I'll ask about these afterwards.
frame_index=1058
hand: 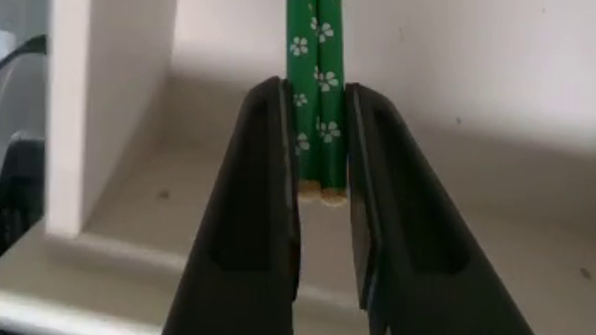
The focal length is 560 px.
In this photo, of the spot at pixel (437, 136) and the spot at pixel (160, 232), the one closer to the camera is the spot at pixel (160, 232).
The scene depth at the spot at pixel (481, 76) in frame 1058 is 37.5 centimetres.
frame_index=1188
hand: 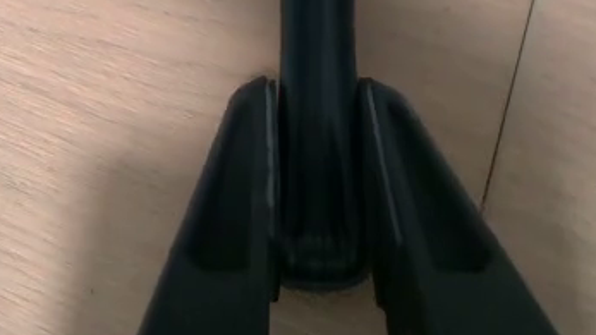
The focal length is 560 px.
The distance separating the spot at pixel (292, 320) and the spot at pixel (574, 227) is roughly 6.7 centimetres.
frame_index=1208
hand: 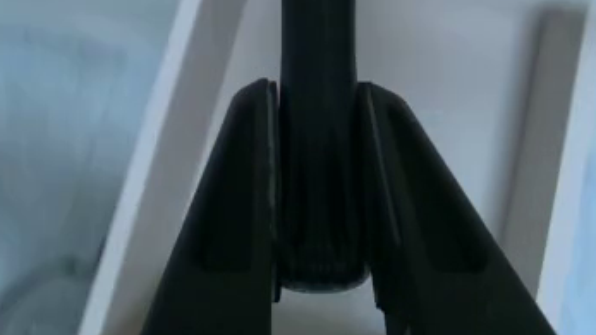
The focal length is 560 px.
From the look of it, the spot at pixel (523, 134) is 57.5 centimetres from the camera.
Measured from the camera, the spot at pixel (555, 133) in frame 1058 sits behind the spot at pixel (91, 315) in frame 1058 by 12.3 centimetres.
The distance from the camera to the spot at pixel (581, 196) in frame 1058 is 39.3 centimetres.
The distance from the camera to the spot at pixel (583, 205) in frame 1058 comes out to 39.4 centimetres.
